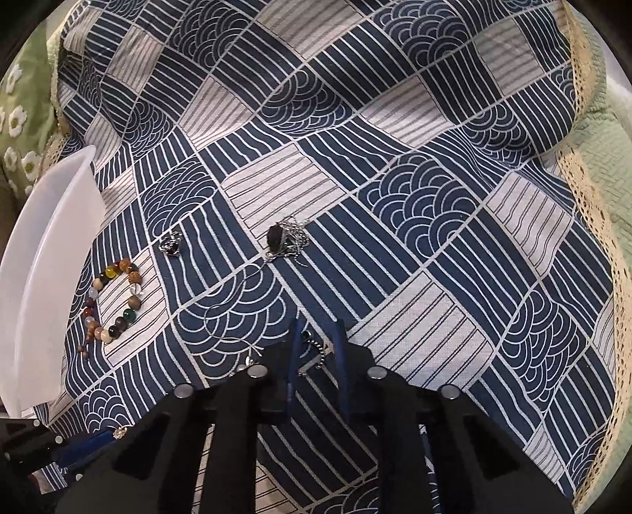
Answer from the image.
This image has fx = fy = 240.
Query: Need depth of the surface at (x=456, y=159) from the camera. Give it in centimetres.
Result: It's about 16.1 cm away.
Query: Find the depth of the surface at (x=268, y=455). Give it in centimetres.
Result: Somewhere near 10.0 cm.
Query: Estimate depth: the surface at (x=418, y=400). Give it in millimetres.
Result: I'd estimate 63 mm.
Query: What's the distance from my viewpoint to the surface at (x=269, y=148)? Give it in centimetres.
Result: Somewhere near 19.2 cm.
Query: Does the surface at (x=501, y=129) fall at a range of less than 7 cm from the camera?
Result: no
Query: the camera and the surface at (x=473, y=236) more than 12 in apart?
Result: no
